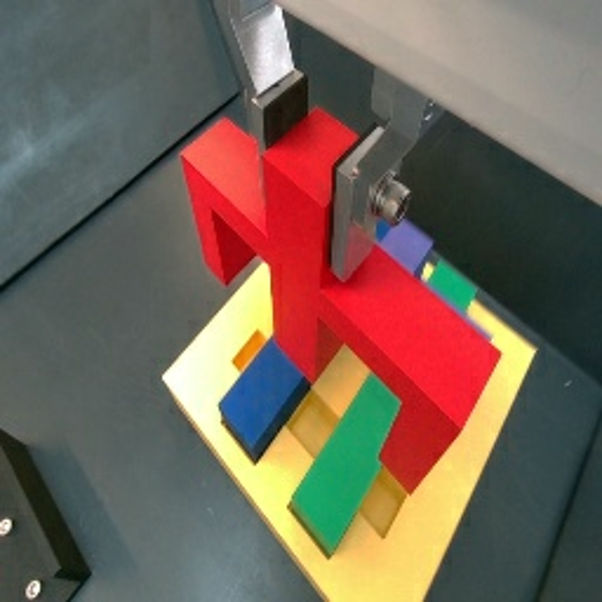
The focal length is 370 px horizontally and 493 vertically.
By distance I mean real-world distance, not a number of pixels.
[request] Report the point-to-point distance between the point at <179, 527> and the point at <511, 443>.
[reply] The straight-line distance between the point at <179, 527> and the point at <511, 443> is 307 mm.
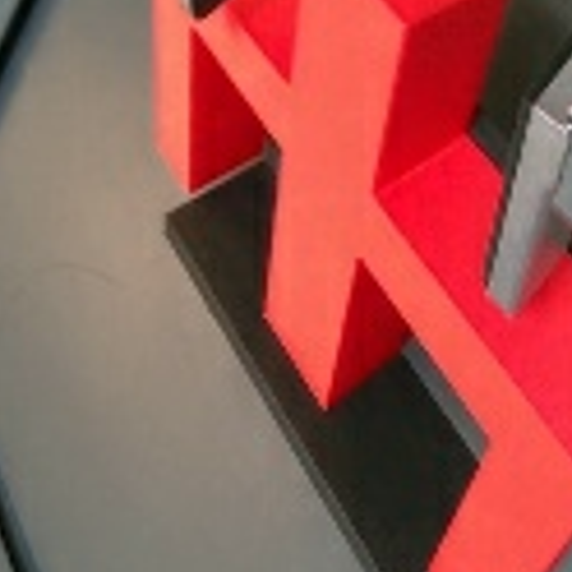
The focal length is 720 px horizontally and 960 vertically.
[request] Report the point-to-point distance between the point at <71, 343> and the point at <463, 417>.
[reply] The straight-line distance between the point at <71, 343> and the point at <463, 417> is 177 mm.
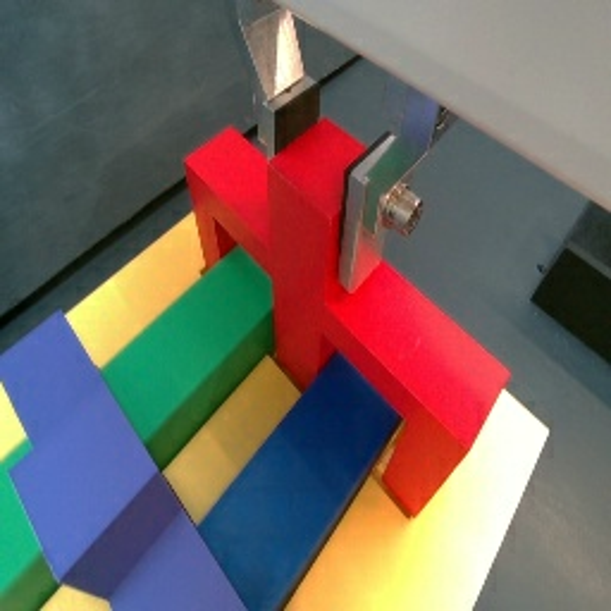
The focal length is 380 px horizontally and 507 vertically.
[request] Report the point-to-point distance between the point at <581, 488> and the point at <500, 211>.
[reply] The straight-line distance between the point at <581, 488> and the point at <500, 211> is 190 mm.
